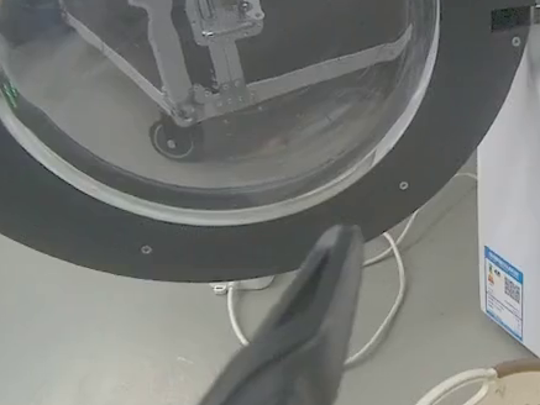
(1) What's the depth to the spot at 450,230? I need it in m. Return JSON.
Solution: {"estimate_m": 0.955}
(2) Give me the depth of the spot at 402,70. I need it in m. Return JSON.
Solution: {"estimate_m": 0.383}
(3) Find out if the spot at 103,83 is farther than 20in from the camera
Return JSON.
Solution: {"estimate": false}
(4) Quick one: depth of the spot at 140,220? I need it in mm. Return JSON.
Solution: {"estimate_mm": 505}
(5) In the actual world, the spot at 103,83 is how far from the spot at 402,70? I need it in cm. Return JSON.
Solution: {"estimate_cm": 17.9}
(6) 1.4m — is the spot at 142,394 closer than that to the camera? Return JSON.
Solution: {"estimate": true}
